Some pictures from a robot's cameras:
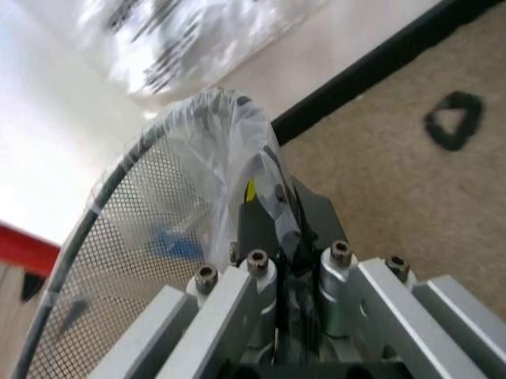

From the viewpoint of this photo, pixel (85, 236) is 20.5 centimetres away.
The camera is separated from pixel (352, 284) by 8.4 centimetres.
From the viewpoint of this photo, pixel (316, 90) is 45.2 centimetres away.
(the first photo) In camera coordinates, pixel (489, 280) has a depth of 27.8 centimetres.
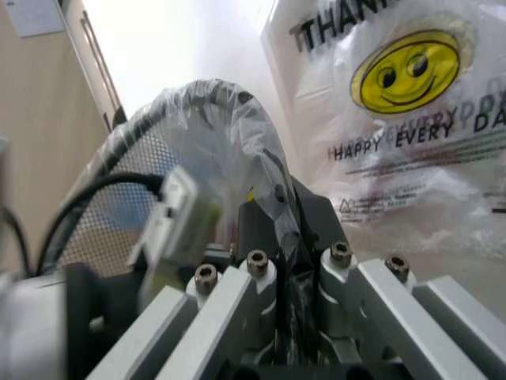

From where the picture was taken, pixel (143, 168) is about 19.9 centimetres away.
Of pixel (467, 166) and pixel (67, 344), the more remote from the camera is pixel (467, 166).
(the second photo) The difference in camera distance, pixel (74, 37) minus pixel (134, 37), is 134.1 centimetres.
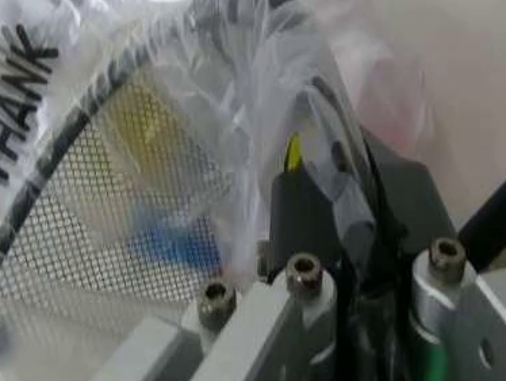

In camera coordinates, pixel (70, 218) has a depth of 22.4 centimetres.
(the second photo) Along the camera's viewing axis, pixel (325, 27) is 36.0 centimetres out.
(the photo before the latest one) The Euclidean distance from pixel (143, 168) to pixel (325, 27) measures 29.5 centimetres.
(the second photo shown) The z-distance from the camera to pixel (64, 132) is 193.5 centimetres.
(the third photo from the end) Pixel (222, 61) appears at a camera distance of 33.7 centimetres.
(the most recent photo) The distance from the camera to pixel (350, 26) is 25.8 centimetres.
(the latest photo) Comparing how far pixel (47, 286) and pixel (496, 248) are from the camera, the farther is pixel (496, 248).
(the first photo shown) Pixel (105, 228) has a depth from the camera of 21.2 centimetres.
